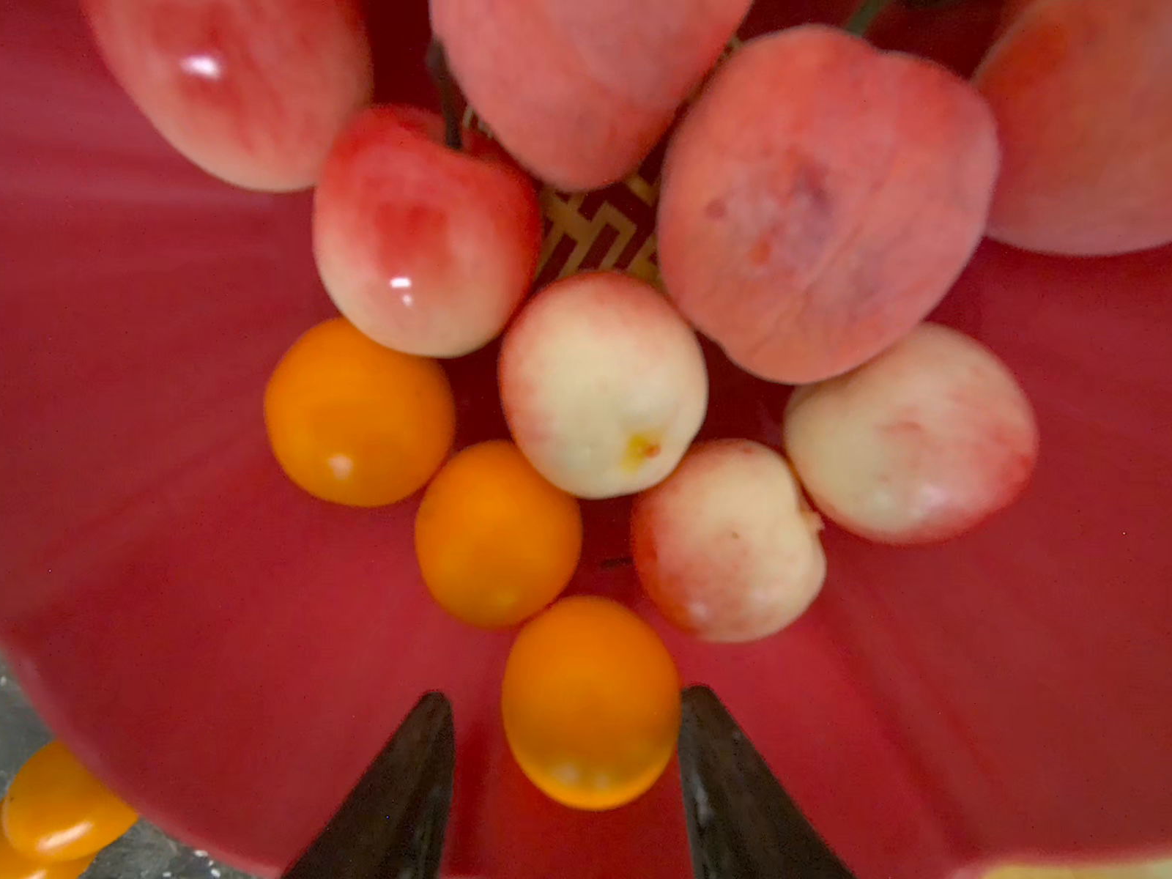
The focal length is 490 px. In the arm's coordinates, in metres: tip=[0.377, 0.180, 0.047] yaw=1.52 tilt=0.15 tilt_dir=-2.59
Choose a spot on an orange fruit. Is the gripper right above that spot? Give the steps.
Orange fruit: at (497, 520)
Where the gripper would land: (568, 718)
Error right in the picture ~ -0.013 m
Error up in the picture ~ 0.037 m
Picture right, in the arm's axes = (cos(yaw), sin(yaw)) = (cos(1.52), sin(1.52)) = (0.051, 0.999)
Picture up, in the arm's axes = (-sin(yaw), cos(yaw)) = (-0.999, 0.051)
Move = error right * picture right + error up * picture up = -0.013 * (0.051, 0.999) + 0.037 * (-0.999, 0.051) = (-0.038, -0.011) m
Target = tip + move = (0.377, 0.180) + (-0.038, -0.011) = (0.339, 0.169) m
Length of the move = sqrt((-0.038)**2 + (-0.011)**2) = 0.040 m
Lined up (within 0.02 m)? 0.040 >= 0.02, so no
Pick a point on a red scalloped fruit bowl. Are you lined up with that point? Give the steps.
Red scalloped fruit bowl: at (1014, 691)
Where the gripper would land: (568, 718)
Error right in the picture ~ 0.076 m
Error up in the picture ~ 0.014 m
Picture right, in the arm's axes = (cos(yaw), sin(yaw)) = (cos(1.52), sin(1.52)) = (0.051, 0.999)
Picture up, in the arm's axes = (-sin(yaw), cos(yaw)) = (-0.999, 0.051)
Move = error right * picture right + error up * picture up = 0.076 * (0.051, 0.999) + 0.014 * (-0.999, 0.051) = (-0.010, 0.077) m
Target = tip + move = (0.377, 0.180) + (-0.010, 0.077) = (0.367, 0.257) m
Length of the move = sqrt((-0.010)**2 + 0.077**2) = 0.078 m
Lined up (within 0.02 m)? 0.078 >= 0.02, so no
